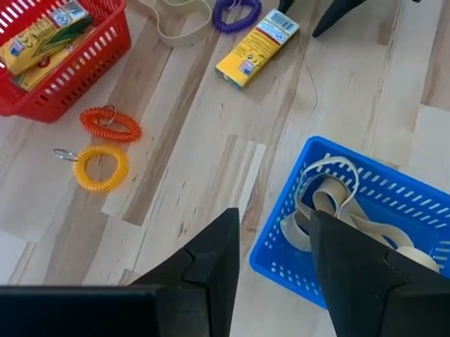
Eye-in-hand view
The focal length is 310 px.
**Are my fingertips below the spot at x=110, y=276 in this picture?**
No.

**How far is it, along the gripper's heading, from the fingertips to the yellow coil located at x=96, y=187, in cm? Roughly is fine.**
~17 centimeters.

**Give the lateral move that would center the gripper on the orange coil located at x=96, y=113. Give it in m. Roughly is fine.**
Left by 0.16 meters.

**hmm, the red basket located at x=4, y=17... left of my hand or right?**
Left.

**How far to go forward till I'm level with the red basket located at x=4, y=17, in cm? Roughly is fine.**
~25 centimeters.

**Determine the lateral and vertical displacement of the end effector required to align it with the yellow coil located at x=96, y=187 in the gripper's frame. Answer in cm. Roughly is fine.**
Left by 15 centimeters; down by 6 centimeters.

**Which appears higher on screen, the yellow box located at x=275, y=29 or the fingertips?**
The yellow box located at x=275, y=29.

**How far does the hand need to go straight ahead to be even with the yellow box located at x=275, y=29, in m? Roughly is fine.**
~0.25 meters.

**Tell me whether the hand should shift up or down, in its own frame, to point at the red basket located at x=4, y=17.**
Up.

